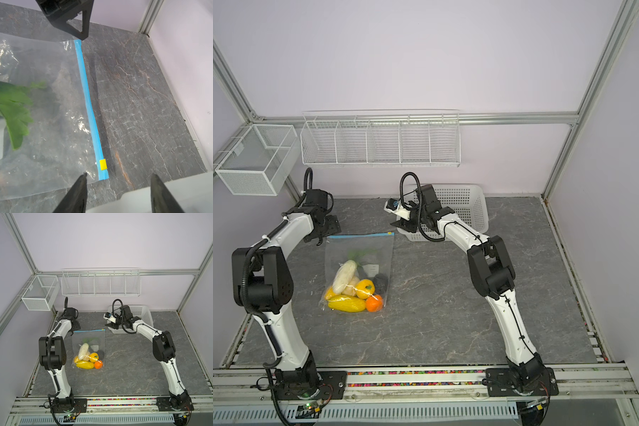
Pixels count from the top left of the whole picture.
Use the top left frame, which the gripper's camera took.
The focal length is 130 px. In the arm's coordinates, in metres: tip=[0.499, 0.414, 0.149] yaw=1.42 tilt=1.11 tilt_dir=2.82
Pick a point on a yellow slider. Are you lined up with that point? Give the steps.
Yellow slider: pixel (102, 164)
Going straight down, the gripper lands at: (89, 195)
Offset right in the picture ≈ 0.015 m
Offset up in the picture ≈ 0.039 m
Picture right, in the arm's axes = (cos(yaw), sin(yaw)) = (cos(1.42), sin(1.42)) = (0.150, 0.989)
Picture up, in the arm's axes = (-sin(yaw), cos(yaw)) = (-0.989, 0.150)
Move = offset right × picture right + offset up × picture up = 0.015 × (0.150, 0.989) + 0.039 × (-0.989, 0.150) = (-0.036, 0.021) m
Target = tip + move = (0.499, 0.414) + (-0.036, 0.021) = (0.463, 0.435) m
Distance to move = √((-0.036)² + 0.021²) = 0.042 m
Lined up (within 0.02 m)? 0.042 ≥ 0.02, so no
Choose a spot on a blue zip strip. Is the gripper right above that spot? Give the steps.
Blue zip strip: pixel (88, 103)
Going straight down, the gripper lands at: (89, 195)
Offset right in the picture ≈ -0.018 m
Offset up in the picture ≈ 0.148 m
Picture right, in the arm's axes = (cos(yaw), sin(yaw)) = (cos(1.42), sin(1.42)) = (0.150, 0.989)
Picture up, in the arm's axes = (-sin(yaw), cos(yaw)) = (-0.989, 0.150)
Move = offset right × picture right + offset up × picture up = -0.018 × (0.150, 0.989) + 0.148 × (-0.989, 0.150) = (-0.149, 0.004) m
Target = tip + move = (0.499, 0.414) + (-0.149, 0.004) = (0.350, 0.418) m
Distance to move = √((-0.149)² + 0.004²) = 0.149 m
Lined up (within 0.02 m)? 0.149 ≥ 0.02, so no
